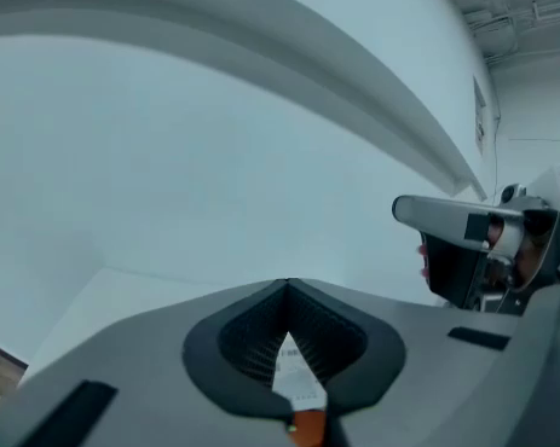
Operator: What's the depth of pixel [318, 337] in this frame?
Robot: 85 mm
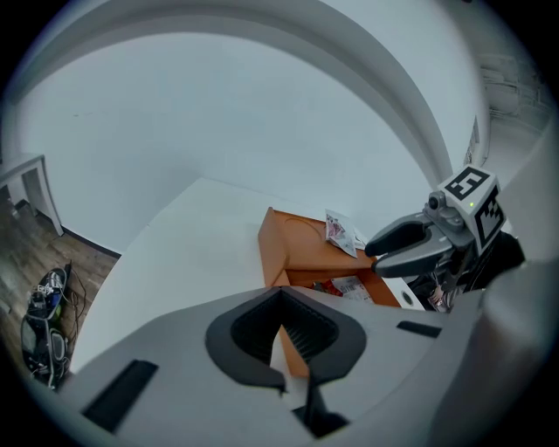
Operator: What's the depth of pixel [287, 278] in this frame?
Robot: 159 mm
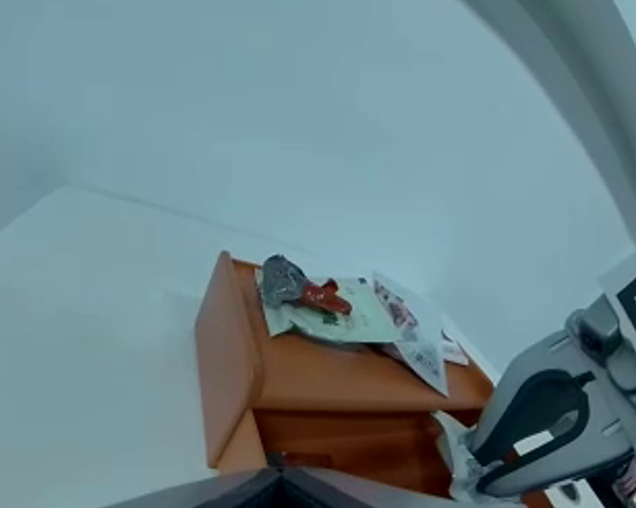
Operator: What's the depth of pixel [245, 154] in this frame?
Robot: 512 mm
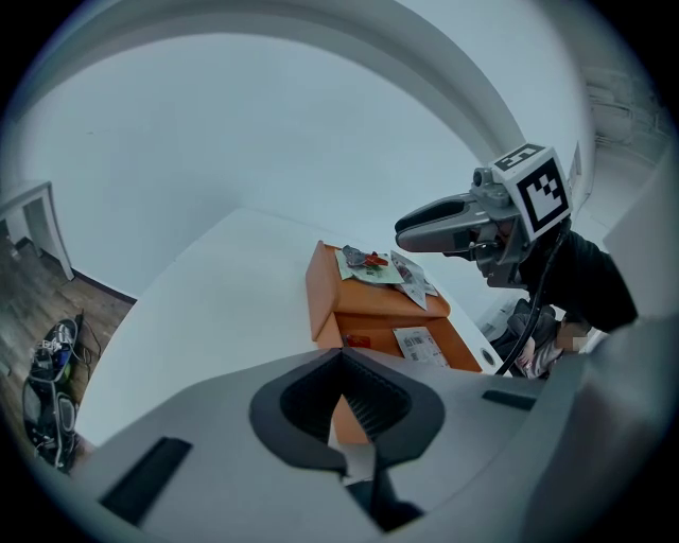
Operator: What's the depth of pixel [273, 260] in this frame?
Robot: 309 mm
